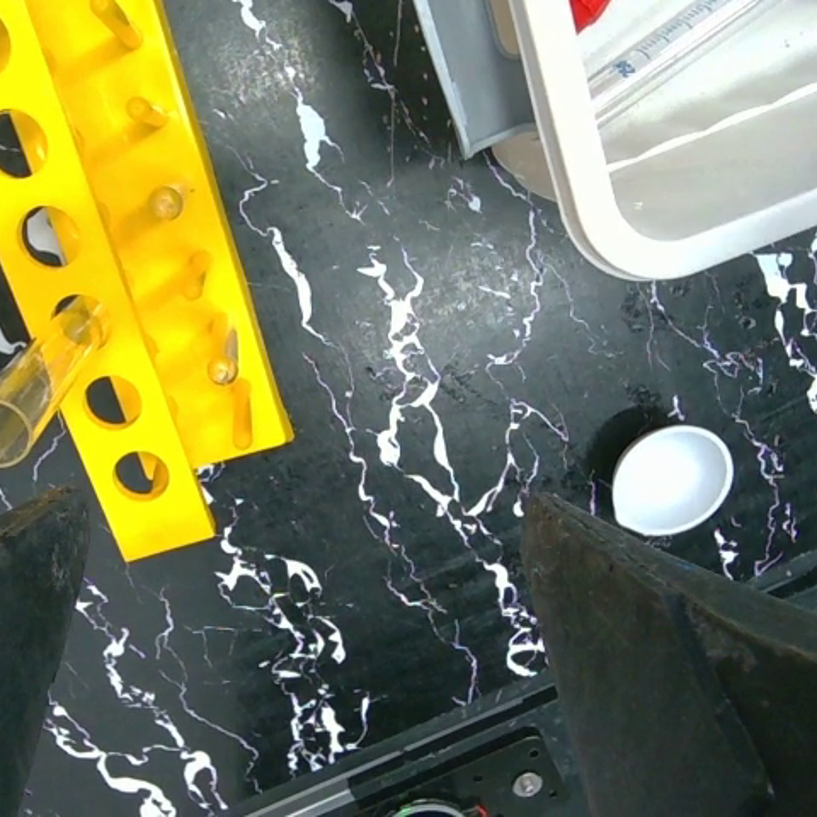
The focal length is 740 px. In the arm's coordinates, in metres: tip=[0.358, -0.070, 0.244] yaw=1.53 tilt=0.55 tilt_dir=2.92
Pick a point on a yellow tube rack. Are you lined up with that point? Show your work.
Yellow tube rack: at (84, 84)
Where the gripper would land: (258, 301)
Offset right in the image ≈ -0.071 m
Offset up in the image ≈ 0.096 m
Image right, in the arm's axes = (cos(yaw), sin(yaw)) = (cos(1.53), sin(1.53)) = (0.041, 0.999)
Image up, in the arm's axes = (-sin(yaw), cos(yaw)) = (-0.999, 0.041)
Move = offset right × image right + offset up × image up = -0.071 × (0.041, 0.999) + 0.096 × (-0.999, 0.041) = (-0.099, -0.067) m
New position = tip + move = (0.358, -0.070) + (-0.099, -0.067) = (0.259, -0.137) m
Distance to move = √((-0.099)² + (-0.067)²) = 0.120 m
Lined up (within 0.02 m)? 0.120 ≥ 0.02, so no
